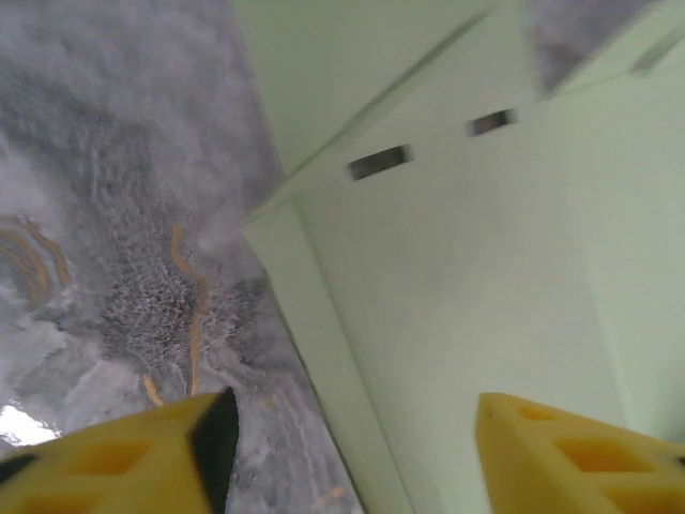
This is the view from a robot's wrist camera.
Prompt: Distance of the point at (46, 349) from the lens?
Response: Close to 11.8 centimeters.

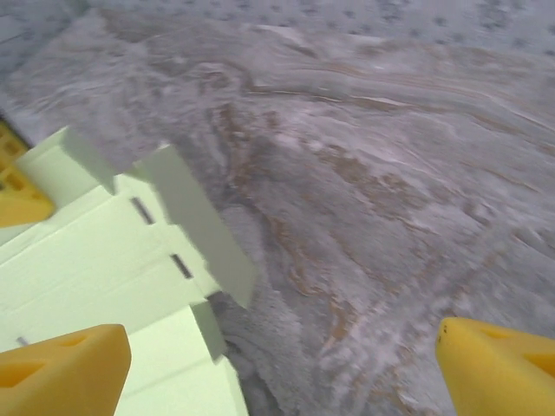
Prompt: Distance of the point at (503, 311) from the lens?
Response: Close to 24.1 centimeters.

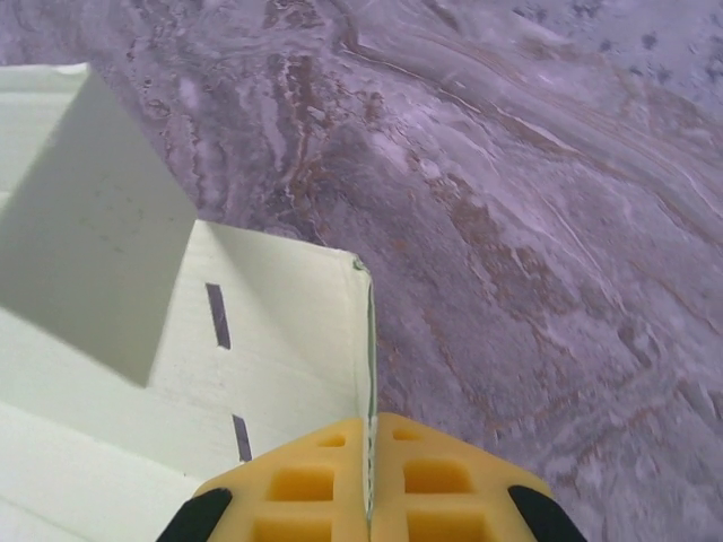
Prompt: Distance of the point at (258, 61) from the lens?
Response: Close to 34.4 centimeters.

